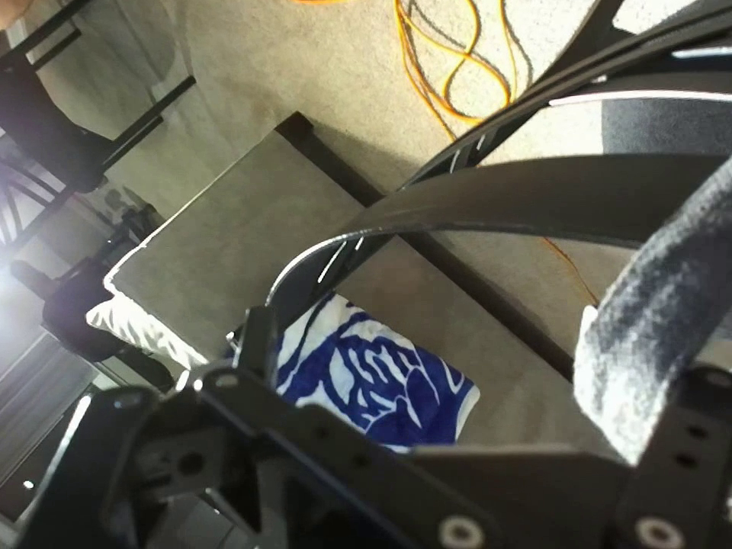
The z-distance from the camera to the spot at x=591, y=123 is 4.0 ft.
The spot at x=508, y=335 has a depth from the camera of 5.9 ft.
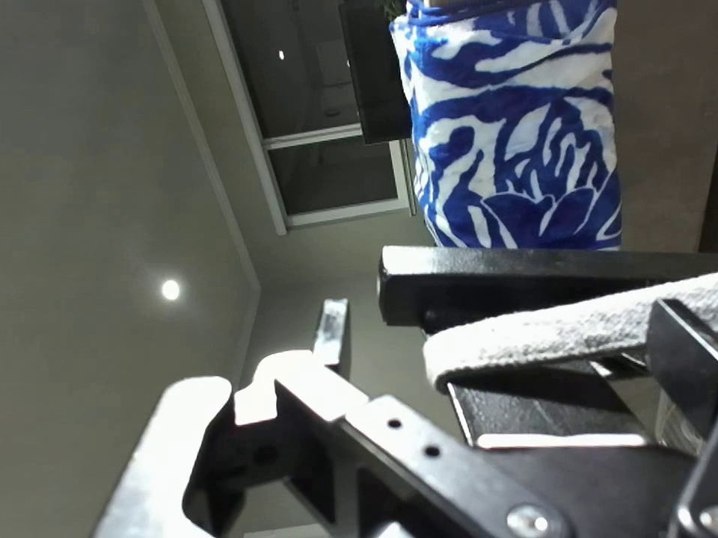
The z-distance from the camera to the spot at x=214, y=258 is 13.8 ft.
The spot at x=472, y=306 has a depth from the camera of 0.7 ft.
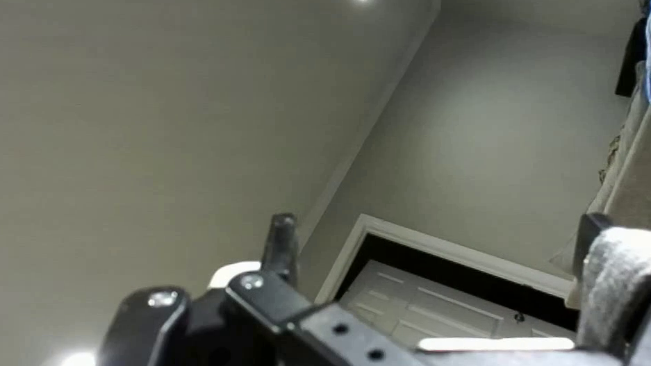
The z-distance from the camera to the spot at x=48, y=89 is 5.5 ft.
The spot at x=363, y=118 has a depth from the camera of 12.9 ft.
